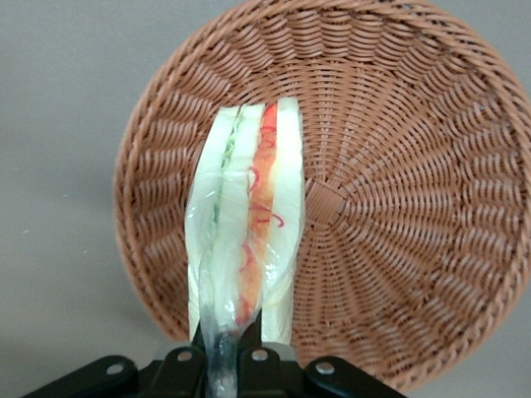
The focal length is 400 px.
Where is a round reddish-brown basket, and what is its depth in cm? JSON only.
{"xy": [423, 183], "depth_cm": 29.7}
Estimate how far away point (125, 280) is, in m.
0.337
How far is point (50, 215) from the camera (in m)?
0.329
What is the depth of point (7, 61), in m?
0.308
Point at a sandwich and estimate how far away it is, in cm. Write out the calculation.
Pixel: (243, 235)
Edge pixels: (188, 266), (295, 266)
Apparent size = 295 − 188 = 107 px
Physical size ≈ 4.3 cm
Depth = focal length × physical size / apparent size = 400 × 4.3 / 107 = 16.1 cm
